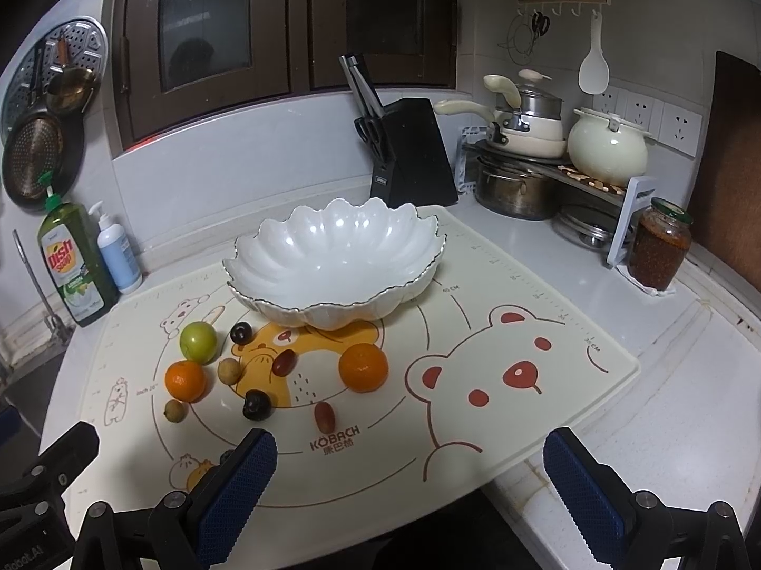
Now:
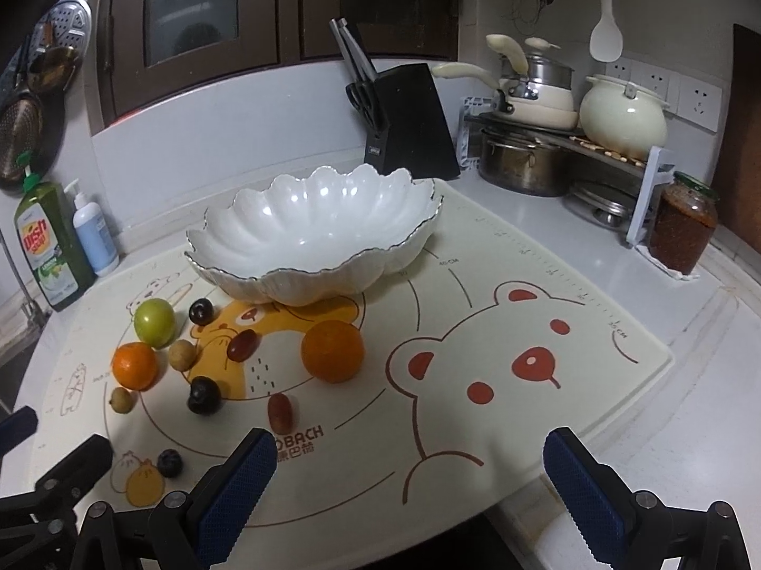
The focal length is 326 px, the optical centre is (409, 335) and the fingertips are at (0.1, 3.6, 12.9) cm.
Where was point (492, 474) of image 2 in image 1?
[489, 458]
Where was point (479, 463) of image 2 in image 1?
[479, 450]
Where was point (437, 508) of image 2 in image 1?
[449, 484]
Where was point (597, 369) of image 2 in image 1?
[572, 377]
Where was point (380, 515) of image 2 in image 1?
[404, 491]
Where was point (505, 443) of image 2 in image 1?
[499, 435]
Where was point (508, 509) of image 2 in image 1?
[500, 482]
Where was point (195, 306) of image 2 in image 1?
[236, 328]
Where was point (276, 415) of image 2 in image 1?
[322, 419]
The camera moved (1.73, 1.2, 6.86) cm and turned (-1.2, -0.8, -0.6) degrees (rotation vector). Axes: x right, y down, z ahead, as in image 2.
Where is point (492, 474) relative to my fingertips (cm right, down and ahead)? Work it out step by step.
Same point in image 1: (489, 458)
Lens distortion: small
Without the rotation = (489, 458) rotated by (1.2, 0.8, 0.6) degrees = (492, 452)
Parallax in y = 452 - 474 = -22 px
Pixels from centre = 452 - 335 = 117 px
Depth = (focal length · move down - pixels from centre · move ahead) / parallax = (326 · 1.2 - 117 · 6.86) / (-22) = (391.2 - 802.62) / (-22) = -411.42 / (-22) = 18.7 cm
Right of the camera ≈ 5.2 cm
Down from the camera ≈ 8.8 cm
Offset = (right, down, depth) - fingertips = (5.2, 8.8, 18.7) - (0.1, 3.6, 12.9) = (5.1, 5.2, 5.8) cm
If I closed now, would that point be between the fingertips? no
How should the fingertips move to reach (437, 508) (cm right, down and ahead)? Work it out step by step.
Same point in image 1: (449, 484)
Lens distortion: too large to triangulate
Estimated depth ≈ 16.9 cm
Right of the camera ≈ 1.6 cm
Down from the camera ≈ 10.0 cm
Offset = (right, down, depth) - fingertips = (1.6, 10.0, 16.9) - (0.1, 3.6, 12.9) = (1.5, 6.4, 4.0) cm
If I closed now, would that point be between the fingertips? no
